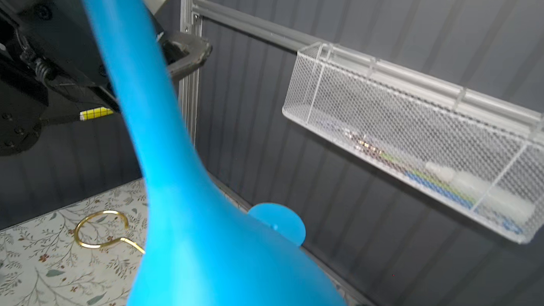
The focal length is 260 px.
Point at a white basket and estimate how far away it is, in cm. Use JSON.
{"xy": [503, 168], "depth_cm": 30.1}
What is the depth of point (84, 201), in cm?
70.0
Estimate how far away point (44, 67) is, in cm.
18.8
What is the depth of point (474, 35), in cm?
37.9
